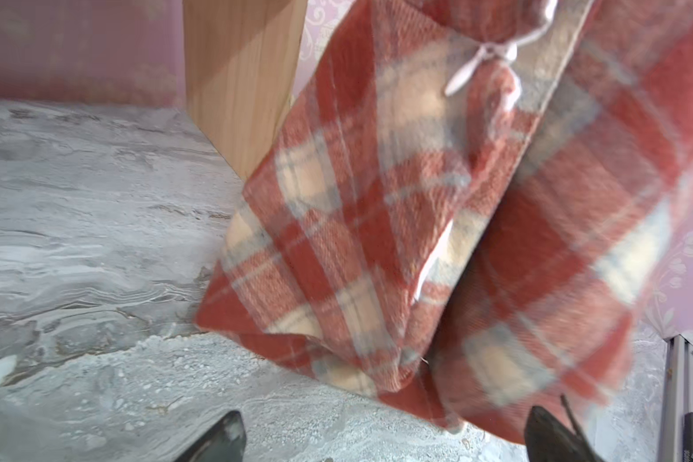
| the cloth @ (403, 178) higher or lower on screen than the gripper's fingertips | Higher. |
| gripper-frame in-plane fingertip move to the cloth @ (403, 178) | 7mm to the right; 55mm up. |
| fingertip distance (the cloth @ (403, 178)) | 90mm. |
